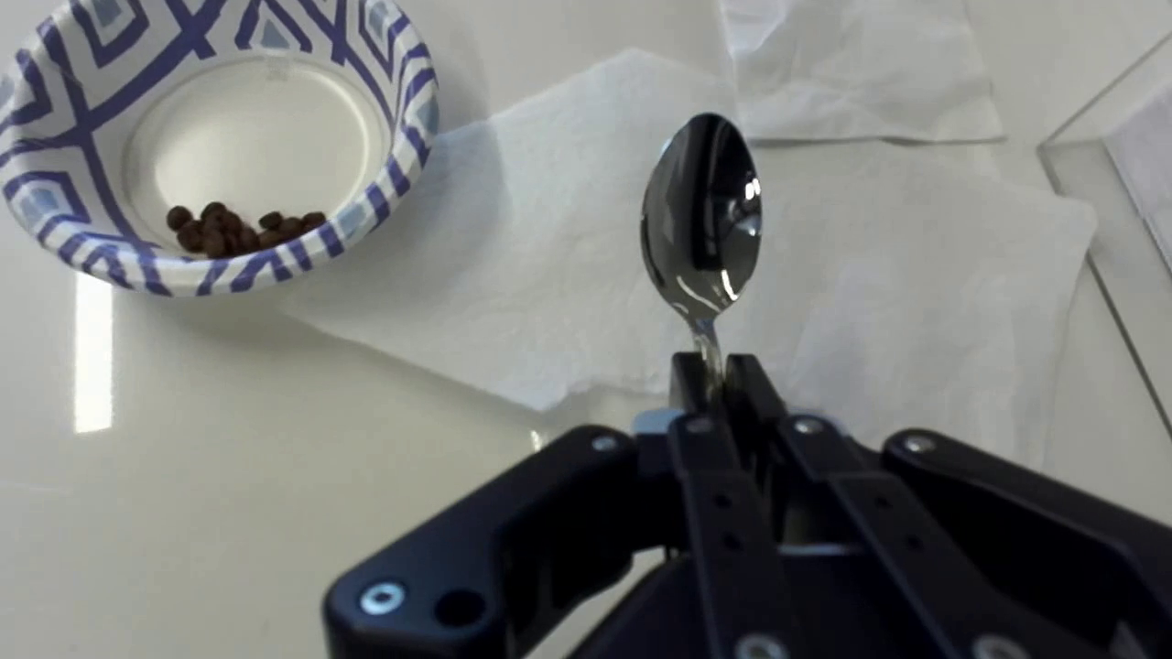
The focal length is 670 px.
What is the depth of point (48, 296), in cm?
24.6
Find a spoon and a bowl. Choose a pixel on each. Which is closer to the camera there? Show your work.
Spoon: at (701, 214), depth ~ 17.6 cm
Bowl: at (256, 137), depth ~ 27.4 cm
Compare the depths: 17.6 < 27.4
Closer to the camera: spoon
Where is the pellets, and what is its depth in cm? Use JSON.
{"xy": [214, 229], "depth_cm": 25.4}
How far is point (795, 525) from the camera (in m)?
0.119
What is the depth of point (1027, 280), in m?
0.283
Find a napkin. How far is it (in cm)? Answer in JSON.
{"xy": [549, 256], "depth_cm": 26.8}
